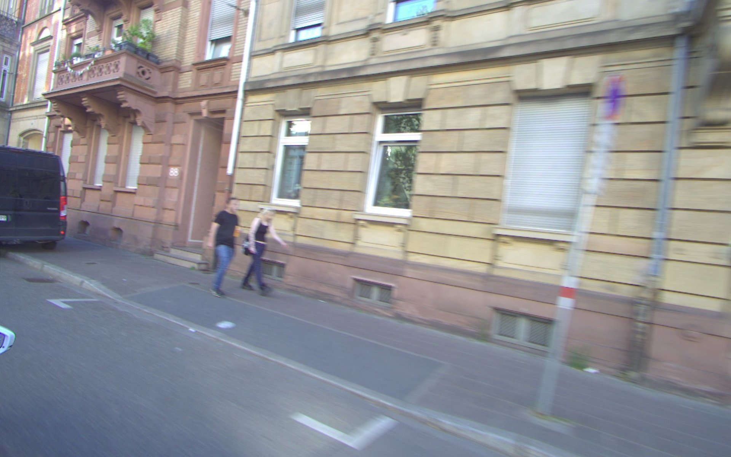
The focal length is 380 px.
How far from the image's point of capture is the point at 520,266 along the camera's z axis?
588 cm

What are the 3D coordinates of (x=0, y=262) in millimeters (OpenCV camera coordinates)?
(-8259, 524, 8475)

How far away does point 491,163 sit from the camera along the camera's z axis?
6.17 m

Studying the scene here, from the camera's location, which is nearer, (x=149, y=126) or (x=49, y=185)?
(x=49, y=185)

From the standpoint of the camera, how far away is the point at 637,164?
16.9 ft

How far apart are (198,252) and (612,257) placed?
9445 mm

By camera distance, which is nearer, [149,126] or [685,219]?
[685,219]

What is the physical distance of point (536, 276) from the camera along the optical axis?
572cm

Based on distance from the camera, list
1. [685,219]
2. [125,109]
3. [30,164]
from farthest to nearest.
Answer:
[125,109] > [30,164] > [685,219]

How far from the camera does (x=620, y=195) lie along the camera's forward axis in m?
5.22

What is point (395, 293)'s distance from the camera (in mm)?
6853

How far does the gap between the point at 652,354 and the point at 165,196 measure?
38.3 ft

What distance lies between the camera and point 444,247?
648cm

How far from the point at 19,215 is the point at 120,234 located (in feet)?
10.3

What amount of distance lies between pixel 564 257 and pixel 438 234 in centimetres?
200

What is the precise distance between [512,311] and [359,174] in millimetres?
3728

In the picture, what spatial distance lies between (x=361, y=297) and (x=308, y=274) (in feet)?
4.23

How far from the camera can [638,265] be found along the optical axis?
16.6ft

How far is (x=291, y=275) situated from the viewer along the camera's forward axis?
8167 mm

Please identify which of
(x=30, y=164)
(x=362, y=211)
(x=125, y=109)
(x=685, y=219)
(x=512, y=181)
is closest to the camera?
(x=685, y=219)

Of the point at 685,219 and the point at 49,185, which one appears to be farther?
the point at 49,185

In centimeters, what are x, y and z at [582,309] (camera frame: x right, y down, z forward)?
(306, 96, 533)

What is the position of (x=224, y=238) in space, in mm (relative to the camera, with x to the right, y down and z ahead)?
(-2658, -5, 7009)
